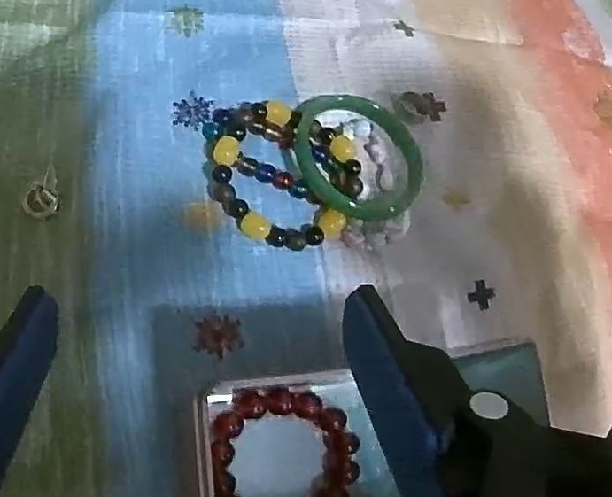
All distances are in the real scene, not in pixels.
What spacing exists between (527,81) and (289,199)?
0.214 metres

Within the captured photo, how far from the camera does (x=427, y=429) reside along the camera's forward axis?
0.269ft

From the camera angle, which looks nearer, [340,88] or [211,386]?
[211,386]

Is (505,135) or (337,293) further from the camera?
(505,135)

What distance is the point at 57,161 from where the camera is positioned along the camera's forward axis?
240 millimetres

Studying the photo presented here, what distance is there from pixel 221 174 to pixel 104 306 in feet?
0.276

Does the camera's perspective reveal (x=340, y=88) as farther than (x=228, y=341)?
Yes

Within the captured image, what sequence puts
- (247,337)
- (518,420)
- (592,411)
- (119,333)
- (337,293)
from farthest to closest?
(592,411) > (337,293) > (247,337) > (119,333) > (518,420)

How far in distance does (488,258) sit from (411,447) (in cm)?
23.2

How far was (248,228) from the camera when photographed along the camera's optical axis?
0.261 metres

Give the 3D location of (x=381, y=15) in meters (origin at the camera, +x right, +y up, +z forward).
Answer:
(0.054, 0.150, 0.334)

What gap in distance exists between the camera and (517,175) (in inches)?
12.92

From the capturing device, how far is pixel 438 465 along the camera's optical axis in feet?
0.257

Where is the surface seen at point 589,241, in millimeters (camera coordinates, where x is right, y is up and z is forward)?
(193, -2, 335)

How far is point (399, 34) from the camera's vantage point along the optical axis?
13.12 inches

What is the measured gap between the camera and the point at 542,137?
0.349m

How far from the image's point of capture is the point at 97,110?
25.5 cm

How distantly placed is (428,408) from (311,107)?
228 millimetres

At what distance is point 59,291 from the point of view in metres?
0.221

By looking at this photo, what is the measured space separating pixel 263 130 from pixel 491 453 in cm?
23.0

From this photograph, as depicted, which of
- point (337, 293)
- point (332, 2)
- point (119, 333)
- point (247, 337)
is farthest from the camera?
point (332, 2)

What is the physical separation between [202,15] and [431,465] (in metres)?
0.283

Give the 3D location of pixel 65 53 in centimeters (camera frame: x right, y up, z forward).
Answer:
(-12.8, 10.4, 25.9)
